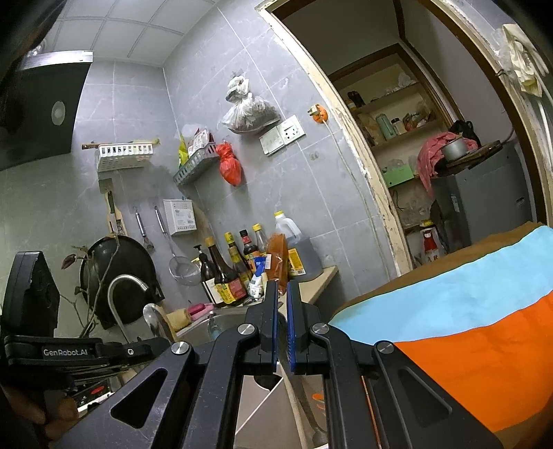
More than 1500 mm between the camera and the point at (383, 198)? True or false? false
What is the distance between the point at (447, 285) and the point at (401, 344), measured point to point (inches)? 5.6
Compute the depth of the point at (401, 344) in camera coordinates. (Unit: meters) 0.207
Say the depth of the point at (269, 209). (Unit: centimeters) 82.1
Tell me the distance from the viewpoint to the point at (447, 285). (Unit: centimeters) 25.6
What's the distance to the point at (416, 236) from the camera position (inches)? 63.1
